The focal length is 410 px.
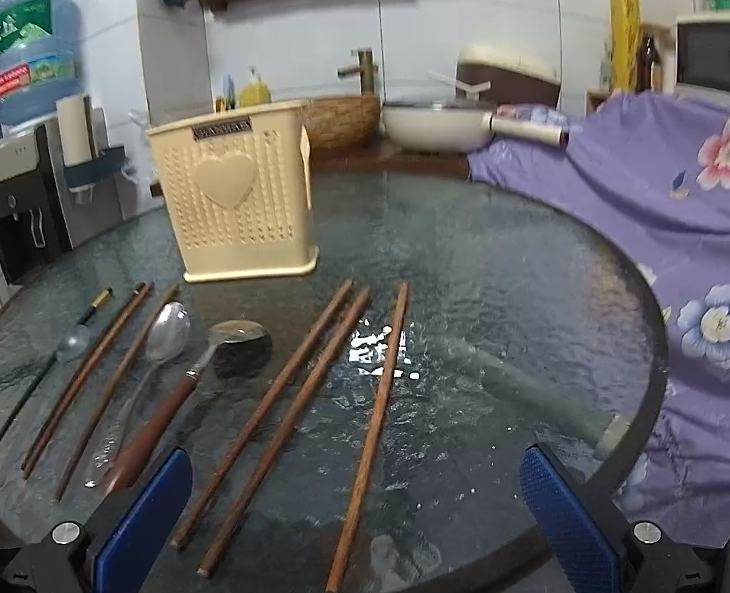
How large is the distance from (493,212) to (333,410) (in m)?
0.41

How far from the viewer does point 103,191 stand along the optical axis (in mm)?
950

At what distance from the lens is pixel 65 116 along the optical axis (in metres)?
0.69

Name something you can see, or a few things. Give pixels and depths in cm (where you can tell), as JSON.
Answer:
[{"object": "metal spoon", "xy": [167, 333], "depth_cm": 27.3}, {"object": "round glass table", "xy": [520, 300]}, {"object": "cream perforated utensil holder", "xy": [241, 200], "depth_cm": 34.3}, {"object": "white pan", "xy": [432, 124], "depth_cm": 84.5}, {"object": "wooden-handled spatula", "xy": [161, 418], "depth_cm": 20.0}]

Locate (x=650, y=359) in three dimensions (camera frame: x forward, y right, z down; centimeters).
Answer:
(24.2, 21.0, 4.1)

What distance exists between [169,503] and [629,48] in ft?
4.66

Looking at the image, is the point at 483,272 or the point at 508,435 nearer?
the point at 508,435

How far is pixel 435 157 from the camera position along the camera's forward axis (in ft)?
2.93

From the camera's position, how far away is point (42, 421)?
209 millimetres

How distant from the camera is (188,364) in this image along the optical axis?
10.56 inches

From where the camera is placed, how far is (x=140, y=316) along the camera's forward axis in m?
0.33

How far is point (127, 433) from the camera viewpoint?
0.20m

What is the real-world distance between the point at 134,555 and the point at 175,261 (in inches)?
16.75

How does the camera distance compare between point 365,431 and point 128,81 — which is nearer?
point 365,431

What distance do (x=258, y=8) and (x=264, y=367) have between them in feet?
4.41

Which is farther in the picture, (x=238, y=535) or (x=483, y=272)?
(x=483, y=272)

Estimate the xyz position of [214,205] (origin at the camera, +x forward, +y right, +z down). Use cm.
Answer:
(34.6, -13.6, -8.4)

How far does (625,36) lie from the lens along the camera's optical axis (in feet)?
2.80
